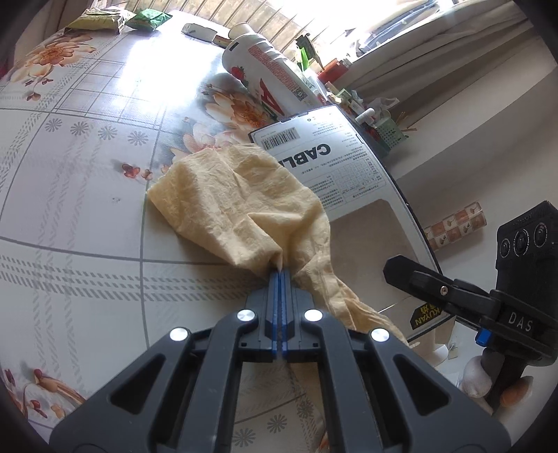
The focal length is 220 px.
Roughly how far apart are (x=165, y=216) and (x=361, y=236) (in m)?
0.12

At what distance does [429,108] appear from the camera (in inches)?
38.69

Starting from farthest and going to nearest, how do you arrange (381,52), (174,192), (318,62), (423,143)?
(318,62)
(423,143)
(381,52)
(174,192)

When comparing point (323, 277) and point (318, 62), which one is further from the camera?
point (318, 62)

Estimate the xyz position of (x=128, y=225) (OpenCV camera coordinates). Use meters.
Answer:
(-0.082, 0.001, 0.094)

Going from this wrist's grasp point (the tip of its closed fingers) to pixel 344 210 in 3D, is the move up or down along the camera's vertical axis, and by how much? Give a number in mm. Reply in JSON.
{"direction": "up", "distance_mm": 43}

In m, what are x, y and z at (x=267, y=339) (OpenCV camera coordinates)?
(-0.005, 0.042, 0.069)

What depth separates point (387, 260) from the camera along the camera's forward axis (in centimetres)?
12.2

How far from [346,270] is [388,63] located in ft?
4.22

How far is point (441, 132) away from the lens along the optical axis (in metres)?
0.93

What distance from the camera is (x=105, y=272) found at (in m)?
0.08

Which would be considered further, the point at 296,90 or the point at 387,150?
the point at 387,150

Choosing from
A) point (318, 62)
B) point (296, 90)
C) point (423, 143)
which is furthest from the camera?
point (318, 62)

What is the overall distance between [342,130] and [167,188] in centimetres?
13.2

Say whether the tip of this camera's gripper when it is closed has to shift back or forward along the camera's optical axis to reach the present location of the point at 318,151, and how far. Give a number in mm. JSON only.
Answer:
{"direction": "forward", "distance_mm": 20}

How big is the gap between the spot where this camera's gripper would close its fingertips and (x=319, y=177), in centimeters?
7.3

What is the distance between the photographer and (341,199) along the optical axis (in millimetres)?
140

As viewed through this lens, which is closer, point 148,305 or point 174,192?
point 148,305

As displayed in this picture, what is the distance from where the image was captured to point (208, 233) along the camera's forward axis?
0.10 meters

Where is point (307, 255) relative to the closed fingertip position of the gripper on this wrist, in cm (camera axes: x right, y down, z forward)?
(1.5, -1.7, -1.5)

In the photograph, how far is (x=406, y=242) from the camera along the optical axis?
4.88 inches

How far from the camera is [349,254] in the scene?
0.13 meters

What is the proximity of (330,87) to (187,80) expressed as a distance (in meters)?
0.93

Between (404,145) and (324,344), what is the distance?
1.44 m

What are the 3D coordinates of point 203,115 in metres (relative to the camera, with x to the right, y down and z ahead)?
(-0.069, -0.097, 0.169)

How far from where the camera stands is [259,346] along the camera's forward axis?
65 mm

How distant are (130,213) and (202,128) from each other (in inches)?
3.94
